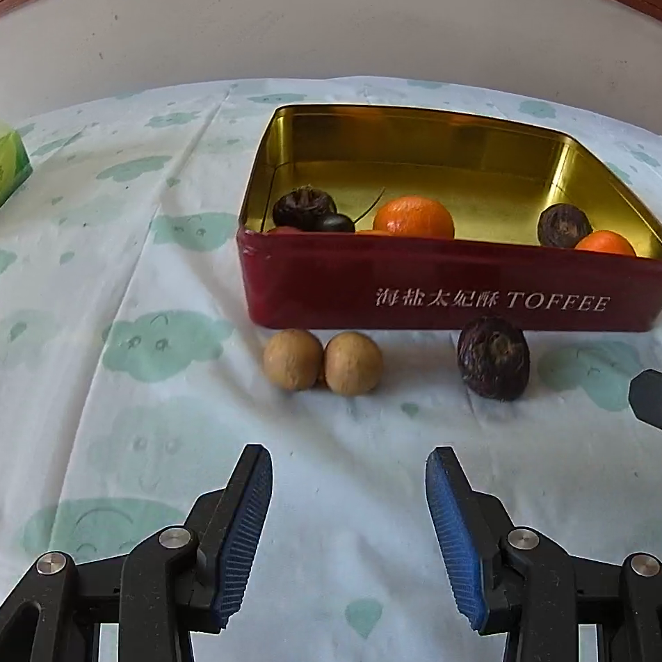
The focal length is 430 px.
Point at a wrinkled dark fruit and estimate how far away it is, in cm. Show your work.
Pixel: (492, 352)
Opposite edges: (493, 317), (493, 398)
Size in the image = 398 - 317 = 81 px
True size ≈ 3.4 cm
Depth = focal length · true size / size in the image = 430 · 3.4 / 81 = 18.0 cm
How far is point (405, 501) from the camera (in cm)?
14.5
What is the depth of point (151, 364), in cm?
17.9
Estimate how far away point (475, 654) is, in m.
0.107
